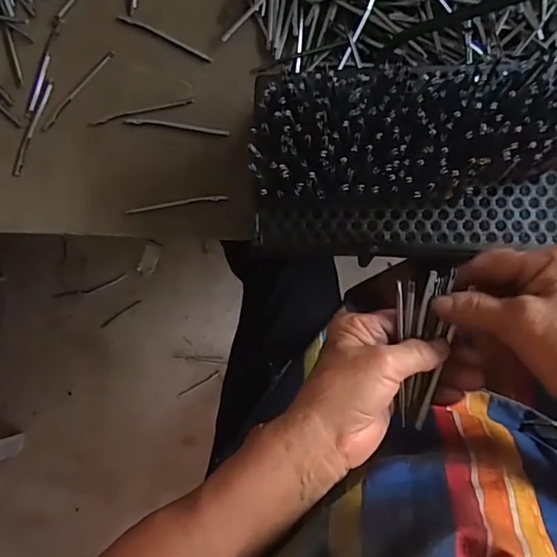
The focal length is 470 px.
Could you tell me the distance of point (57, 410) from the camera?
100.6 cm

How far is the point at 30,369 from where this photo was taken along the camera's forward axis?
1028 mm

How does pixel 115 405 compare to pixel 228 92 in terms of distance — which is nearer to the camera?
pixel 228 92

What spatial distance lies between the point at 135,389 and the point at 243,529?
0.793 metres

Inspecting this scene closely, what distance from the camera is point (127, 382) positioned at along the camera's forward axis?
1011 millimetres

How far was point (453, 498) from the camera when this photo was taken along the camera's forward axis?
26.6 cm

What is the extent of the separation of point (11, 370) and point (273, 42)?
959mm

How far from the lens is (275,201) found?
453 millimetres

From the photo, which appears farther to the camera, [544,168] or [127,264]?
[127,264]

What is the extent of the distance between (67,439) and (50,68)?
799 millimetres

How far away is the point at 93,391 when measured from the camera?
1012 mm

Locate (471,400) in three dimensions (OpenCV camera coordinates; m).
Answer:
(0.167, 0.105, 0.402)

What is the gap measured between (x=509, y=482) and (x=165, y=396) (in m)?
0.815

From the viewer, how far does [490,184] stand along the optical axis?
0.353 m

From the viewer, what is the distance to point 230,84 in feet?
1.506

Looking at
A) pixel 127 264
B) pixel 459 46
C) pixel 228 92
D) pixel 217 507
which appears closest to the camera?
pixel 217 507

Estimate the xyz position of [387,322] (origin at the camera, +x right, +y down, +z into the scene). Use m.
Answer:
(0.075, 0.030, 0.320)

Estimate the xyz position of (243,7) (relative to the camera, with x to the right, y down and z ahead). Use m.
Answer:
(-0.034, -0.268, 0.460)

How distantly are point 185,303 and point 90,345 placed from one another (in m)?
0.236

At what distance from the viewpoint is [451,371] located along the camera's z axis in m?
0.320

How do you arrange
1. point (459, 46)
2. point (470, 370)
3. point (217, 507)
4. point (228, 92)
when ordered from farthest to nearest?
point (228, 92) > point (459, 46) > point (470, 370) > point (217, 507)

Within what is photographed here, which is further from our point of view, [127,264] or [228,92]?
[127,264]

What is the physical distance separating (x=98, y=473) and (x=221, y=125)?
84.8cm
